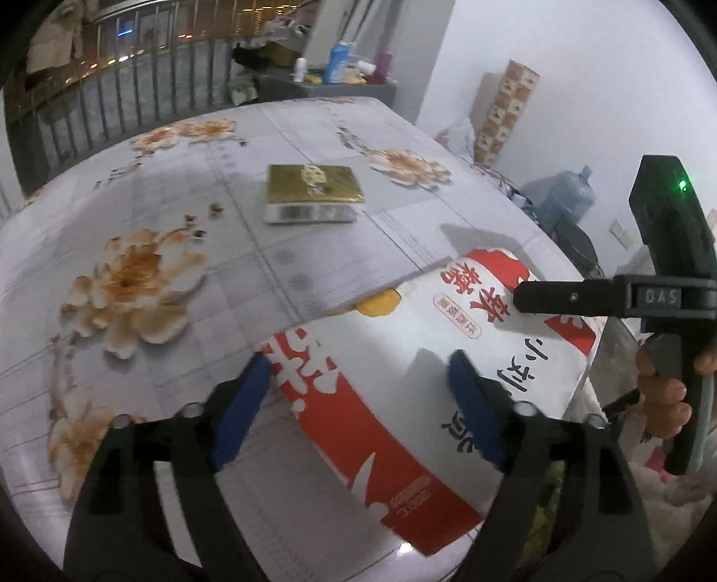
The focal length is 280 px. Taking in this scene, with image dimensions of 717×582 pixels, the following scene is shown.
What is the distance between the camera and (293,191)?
19.2cm

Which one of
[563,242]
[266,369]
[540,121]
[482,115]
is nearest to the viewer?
[266,369]

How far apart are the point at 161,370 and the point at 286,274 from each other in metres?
0.104

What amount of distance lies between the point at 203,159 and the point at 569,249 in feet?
4.248

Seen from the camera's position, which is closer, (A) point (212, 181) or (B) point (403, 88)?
(A) point (212, 181)

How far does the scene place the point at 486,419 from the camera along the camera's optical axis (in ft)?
0.246

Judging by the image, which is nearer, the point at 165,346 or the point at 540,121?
the point at 165,346

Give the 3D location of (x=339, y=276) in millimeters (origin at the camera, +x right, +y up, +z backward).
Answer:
(-14, 6, -189)

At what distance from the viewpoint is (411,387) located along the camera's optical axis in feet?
0.367

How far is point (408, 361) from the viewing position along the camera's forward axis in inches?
4.73

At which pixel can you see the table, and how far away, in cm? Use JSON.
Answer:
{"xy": [188, 314], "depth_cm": 14.7}

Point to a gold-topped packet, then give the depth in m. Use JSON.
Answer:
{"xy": [312, 193], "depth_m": 0.195}

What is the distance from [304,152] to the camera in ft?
0.959

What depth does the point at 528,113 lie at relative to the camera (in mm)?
1179

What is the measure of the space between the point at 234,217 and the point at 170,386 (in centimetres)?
14.2

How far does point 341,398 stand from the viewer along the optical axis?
0.106 meters

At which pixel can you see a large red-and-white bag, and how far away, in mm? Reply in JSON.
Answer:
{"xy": [403, 381], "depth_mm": 114}

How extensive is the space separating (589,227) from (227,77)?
9.140 feet

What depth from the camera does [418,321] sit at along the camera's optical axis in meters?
0.136

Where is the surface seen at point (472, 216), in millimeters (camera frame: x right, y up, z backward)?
(123, 76, -278)

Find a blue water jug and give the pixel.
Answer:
(567, 199)
